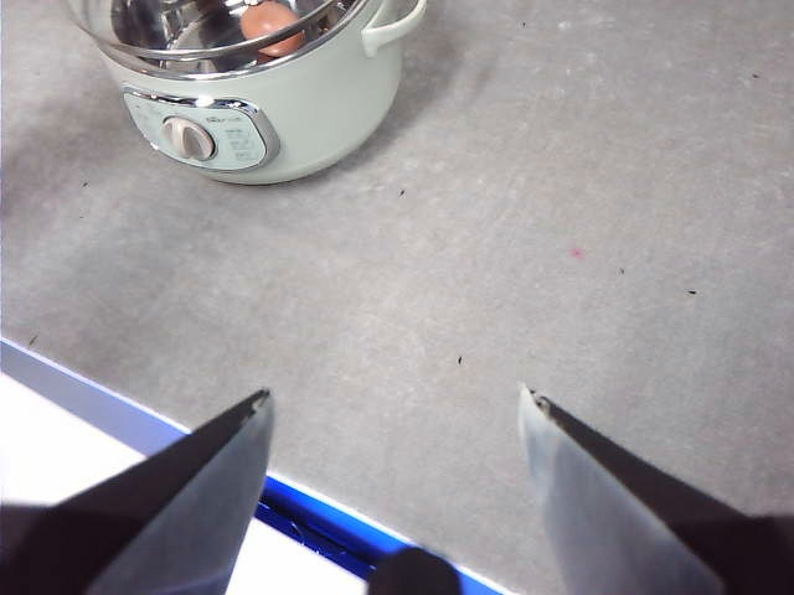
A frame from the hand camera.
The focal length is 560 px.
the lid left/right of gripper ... left
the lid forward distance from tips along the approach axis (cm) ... 38.8
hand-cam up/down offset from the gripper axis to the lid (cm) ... up: 10.3
